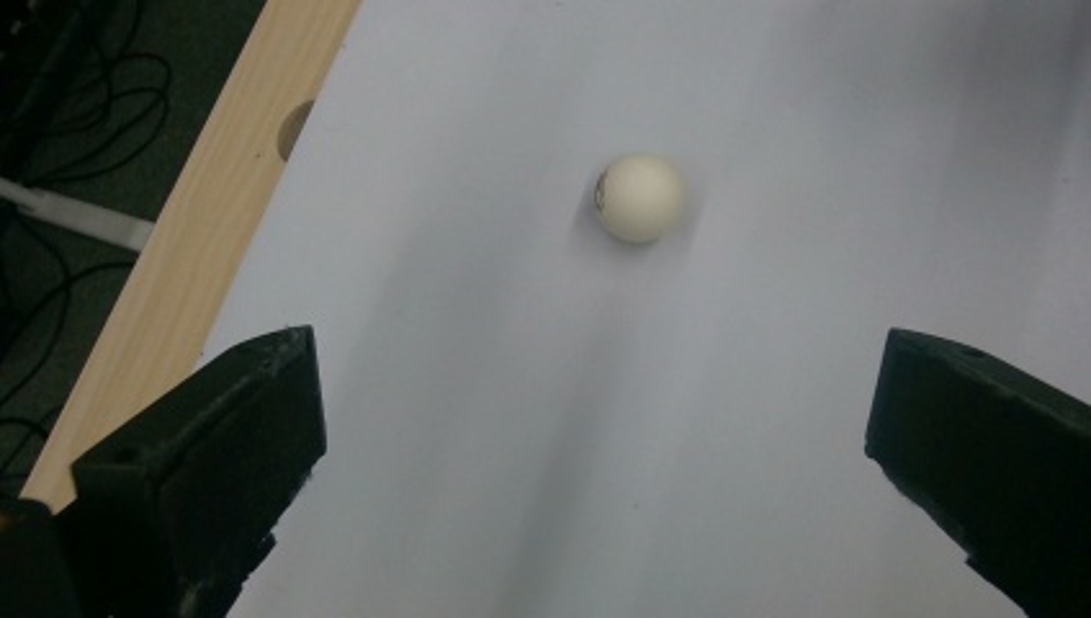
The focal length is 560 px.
Reading the picture like a line of English text, which of the wooden strip or the white ball would you reach first?
Answer: The wooden strip
Suppose the wooden strip leans over sideways onto the white ball. Which side of the wooden strip should be propped, left or right, camera's view?
Answer: Right
